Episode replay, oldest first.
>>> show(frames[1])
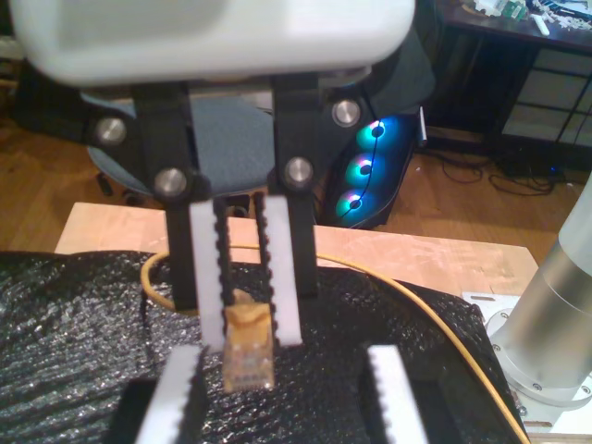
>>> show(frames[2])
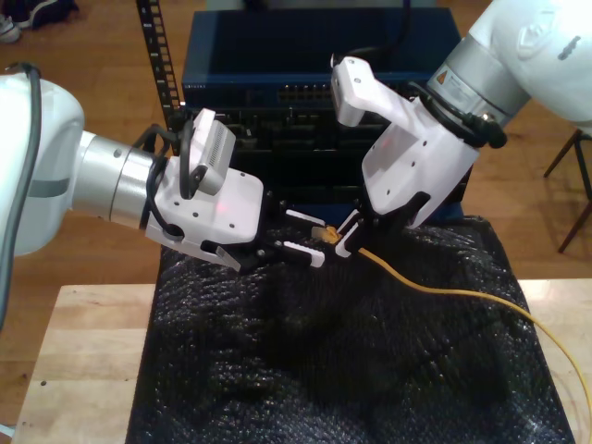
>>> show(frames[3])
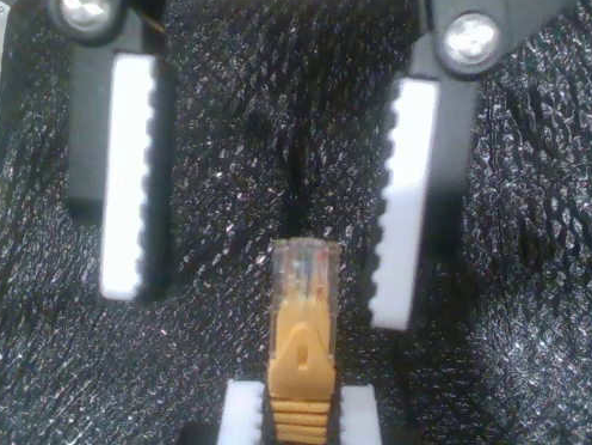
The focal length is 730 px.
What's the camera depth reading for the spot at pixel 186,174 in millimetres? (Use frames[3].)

431

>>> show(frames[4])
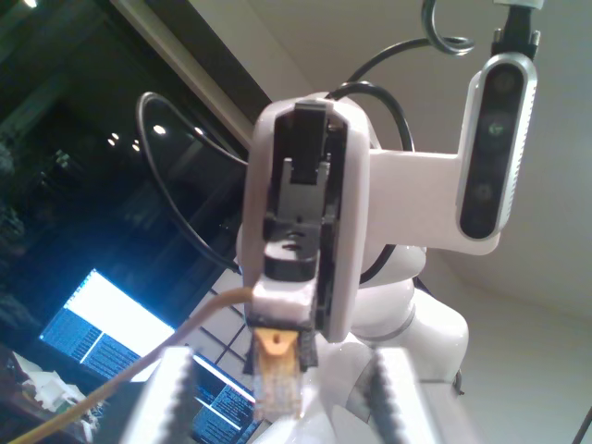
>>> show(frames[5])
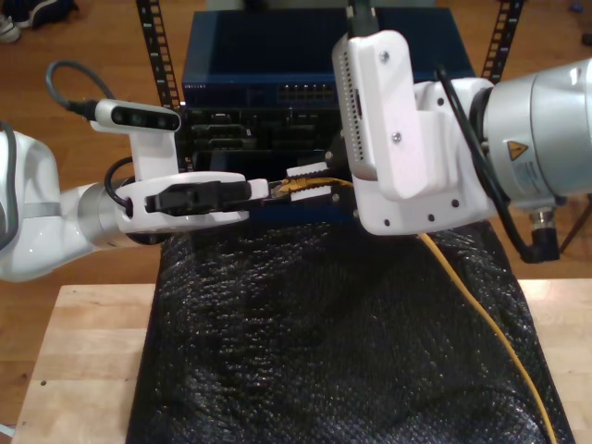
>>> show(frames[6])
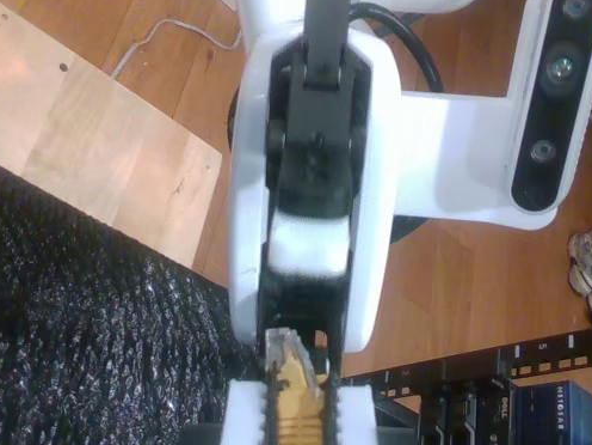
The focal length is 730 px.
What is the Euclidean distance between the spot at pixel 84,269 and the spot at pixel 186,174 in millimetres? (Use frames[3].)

82

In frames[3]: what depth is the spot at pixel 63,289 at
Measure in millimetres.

430

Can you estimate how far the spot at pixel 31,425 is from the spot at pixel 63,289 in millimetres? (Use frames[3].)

78

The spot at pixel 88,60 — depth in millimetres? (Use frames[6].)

1524

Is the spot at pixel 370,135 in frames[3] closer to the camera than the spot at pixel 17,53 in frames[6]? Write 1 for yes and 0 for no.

1

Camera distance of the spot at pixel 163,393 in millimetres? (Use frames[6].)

539

